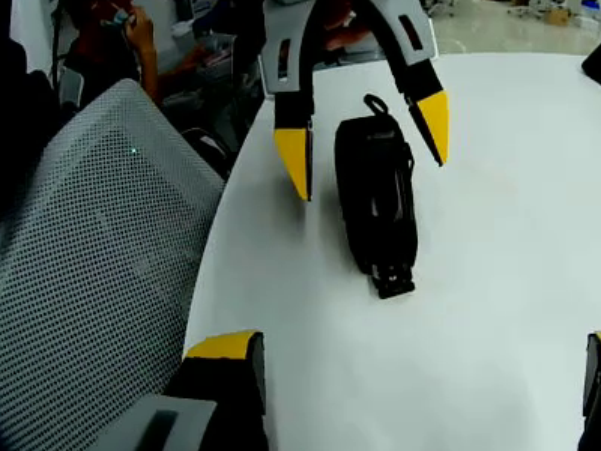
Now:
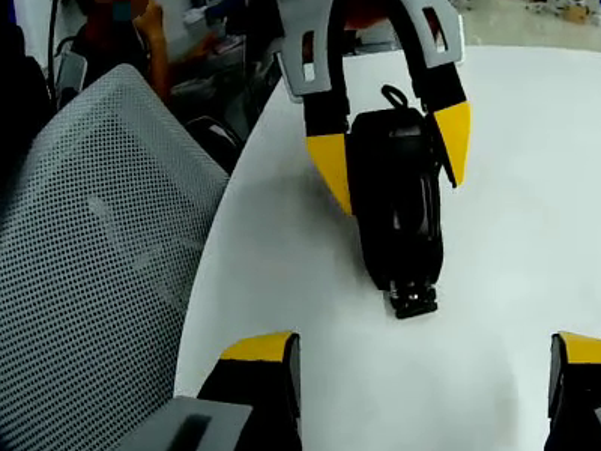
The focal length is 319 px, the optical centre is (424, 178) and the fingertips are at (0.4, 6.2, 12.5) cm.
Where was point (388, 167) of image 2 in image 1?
[368, 164]
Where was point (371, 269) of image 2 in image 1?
[356, 254]
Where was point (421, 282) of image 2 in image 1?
[399, 264]
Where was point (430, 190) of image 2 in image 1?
[403, 182]
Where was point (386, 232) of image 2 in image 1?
[367, 219]
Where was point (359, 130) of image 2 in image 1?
[342, 134]
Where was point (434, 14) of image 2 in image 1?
[409, 20]
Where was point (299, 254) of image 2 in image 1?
[292, 249]
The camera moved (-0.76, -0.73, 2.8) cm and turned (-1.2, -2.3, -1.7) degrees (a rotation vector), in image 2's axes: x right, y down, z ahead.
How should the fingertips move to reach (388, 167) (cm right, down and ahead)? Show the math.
Match in image 1: (368, 164)
Lens distortion: small
Without the rotation = (368, 164) rotated by (1.2, 2.3, 1.7) degrees = (382, 156)
Shift in y = 156 − 167 = -11 px
Pixels from centre = 156 − 178 = -22 px
Depth = (focal length × move down − pixels from centre × move ahead) ÷ shift = (319 × (-0.73) − (-22) × 2.8) ÷ (-11) = (-232.87 − (-61.6)) ÷ (-11) = -171.27 ÷ (-11) = 15.6 cm
Right of the camera = (x − centre x) × depth ÷ focal length = (388 − 424) × 15.6 ÷ 319 = -1.8 cm
Down from the camera = (y − centre y) × depth ÷ focal length = (167 − 178) × 15.6 ÷ 319 = -0.5 cm
From the fingertips = (right, down, depth) − fingertips = (-1.8, -0.5, 15.6) − (0.4, 6.2, 12.5) = (-2.2, -6.7, 3.1) cm
Between the fingers? no
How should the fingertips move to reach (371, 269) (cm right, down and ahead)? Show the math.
Match in image 1: (356, 254)
Lens distortion: small
Without the rotation = (356, 254) rotated by (1.2, 2.3, 1.7) degrees = (367, 245)
Shift in y = 245 − 269 = -24 px
Pixels from centre = 245 − 178 = 67 px
Depth = (focal length × move down − pixels from centre × move ahead) ÷ shift = (319 × (-0.73) − 67 × 2.8) ÷ (-24) = (-232.87 − 187.6) ÷ (-24) = -420.47 ÷ (-24) = 17.5 cm
Right of the camera ≈ -3.0 cm
Down from the camera ≈ 5.2 cm
From the fingertips = (right, down, depth) − fingertips = (-3.0, 5.2, 17.5) − (0.4, 6.2, 12.5) = (-3.4, -1.0, 5.0) cm
Between the fingers? no
